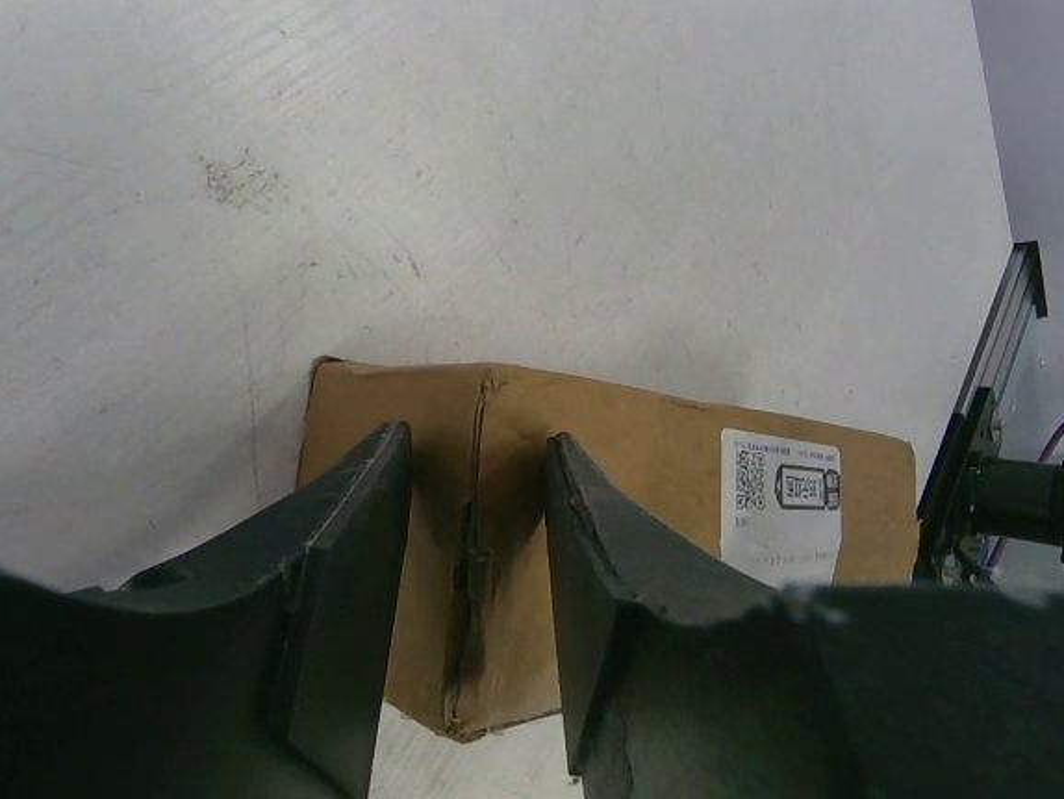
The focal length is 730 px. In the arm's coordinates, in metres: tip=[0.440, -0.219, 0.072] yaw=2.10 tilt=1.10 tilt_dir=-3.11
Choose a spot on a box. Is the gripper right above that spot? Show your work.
Box: at (731, 475)
Going straight down, the gripper lands at: (474, 446)
Error right in the picture ≈ 0.079 m
Error up in the picture ≈ -0.011 m
Picture right, in the arm's axes = (cos(yaw), sin(yaw)) = (cos(2.10), sin(2.10)) = (-0.505, 0.863)
Picture up, in the arm's axes = (-sin(yaw), cos(yaw)) = (-0.863, -0.505)
Move = error right × picture right + error up × picture up = 0.079 × (-0.505, 0.863) + (-0.011) × (-0.863, -0.505) = (-0.030, 0.074) m
Target = tip + move = (0.440, -0.219) + (-0.030, 0.074) = (0.410, -0.145) m
Distance to move = √((-0.030)² + 0.074²) = 0.080 m
Lined up (within 0.02 m)? 0.080 ≥ 0.02, so no
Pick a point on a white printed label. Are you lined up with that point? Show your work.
White printed label: at (781, 484)
Going straight down, the gripper lands at: (474, 446)
Error right in the picture ≈ 0.105 m
Error up in the picture ≈ -0.016 m
Picture right, in the arm's axes = (cos(yaw), sin(yaw)) = (cos(2.10), sin(2.10)) = (-0.505, 0.863)
Picture up, in the arm's axes = (-sin(yaw), cos(yaw)) = (-0.863, -0.505)
Move = error right × picture right + error up × picture up = 0.105 × (-0.505, 0.863) + (-0.016) × (-0.863, -0.505) = (-0.039, 0.099) m
Target = tip + move = (0.440, -0.219) + (-0.039, 0.099) = (0.401, -0.120) m
Distance to move = √((-0.039)² + 0.099²) = 0.106 m
Lined up (within 0.02 m)? 0.106 ≥ 0.02, so no
